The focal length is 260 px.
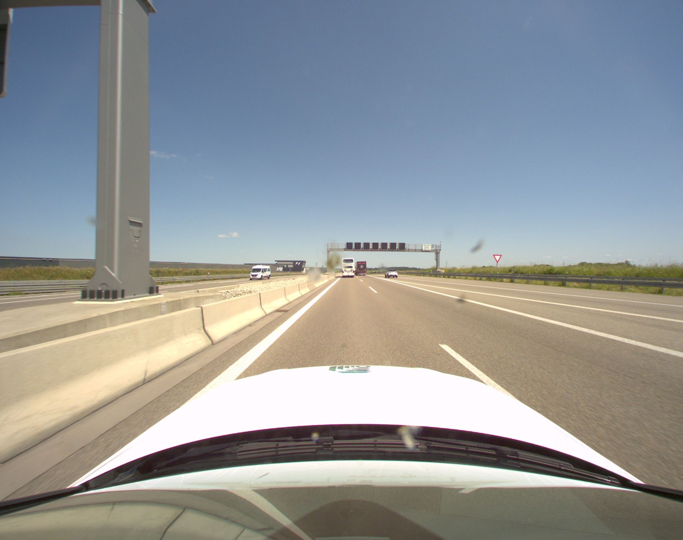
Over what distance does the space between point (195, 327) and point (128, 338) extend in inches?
61.0

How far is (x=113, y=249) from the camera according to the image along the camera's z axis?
449 cm

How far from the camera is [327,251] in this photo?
54.6m

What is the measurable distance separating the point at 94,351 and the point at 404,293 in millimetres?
14217

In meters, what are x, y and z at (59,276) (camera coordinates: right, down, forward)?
(-26.06, 0.70, 23.22)

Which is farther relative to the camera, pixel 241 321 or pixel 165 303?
pixel 241 321

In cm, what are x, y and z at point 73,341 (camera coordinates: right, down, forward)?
(-309, 81, 289)

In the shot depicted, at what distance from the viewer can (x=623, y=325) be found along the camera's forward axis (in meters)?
6.35

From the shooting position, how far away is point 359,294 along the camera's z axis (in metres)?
16.1

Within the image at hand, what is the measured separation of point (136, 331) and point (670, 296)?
837 inches

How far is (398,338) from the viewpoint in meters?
5.57

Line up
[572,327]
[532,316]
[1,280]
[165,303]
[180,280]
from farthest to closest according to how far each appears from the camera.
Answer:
[180,280] > [1,280] > [532,316] > [572,327] > [165,303]

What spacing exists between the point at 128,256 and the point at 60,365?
2552mm

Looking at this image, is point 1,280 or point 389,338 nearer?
point 389,338

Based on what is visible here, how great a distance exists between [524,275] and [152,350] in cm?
3348

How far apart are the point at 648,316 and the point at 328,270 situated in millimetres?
48970

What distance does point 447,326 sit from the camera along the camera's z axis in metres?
6.62

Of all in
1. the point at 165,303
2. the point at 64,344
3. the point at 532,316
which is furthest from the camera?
the point at 532,316

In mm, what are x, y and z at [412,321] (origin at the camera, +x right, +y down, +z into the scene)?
(1914, 1504, 7412)

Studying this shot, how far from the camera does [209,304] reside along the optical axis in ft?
21.4

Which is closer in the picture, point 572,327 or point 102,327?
point 102,327

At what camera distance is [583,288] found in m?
18.1

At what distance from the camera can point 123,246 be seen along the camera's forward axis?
468 centimetres
